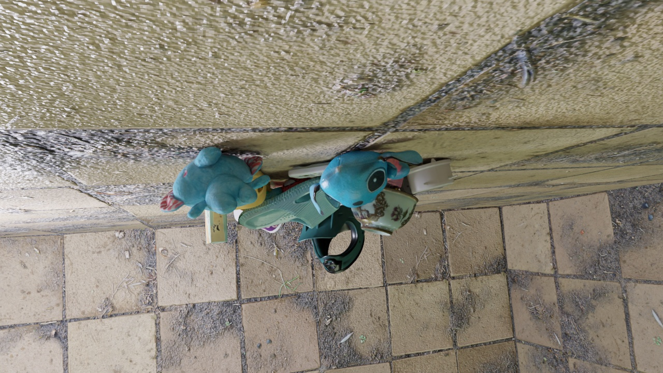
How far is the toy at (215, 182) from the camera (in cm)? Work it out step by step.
Edges: (173, 182), (269, 182)
Physical size ≈ 14.8 cm
Size in pixels = 269 − 173 = 96 px
Focal length ≈ 480 px
Depth = focal length × physical size / size in pixels = 480 × 14.8 / 96 = 74.0 cm
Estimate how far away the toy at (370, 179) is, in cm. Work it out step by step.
Edges: (341, 204), (412, 150)
Physical size ≈ 16.3 cm
Size in pixels = √((412 − 341)² + (204 − 150)²) = 89 px
Depth = focal length × physical size / size in pixels = 480 × 16.3 / 89 = 87.9 cm
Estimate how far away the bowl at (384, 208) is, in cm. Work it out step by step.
Edges: (361, 228), (414, 196)
Physical size ≈ 14.2 cm
Size in pixels = √((414 − 361)² + (228 − 196)²) = 62 px
Depth = focal length × physical size / size in pixels = 480 × 14.2 / 62 = 109.9 cm
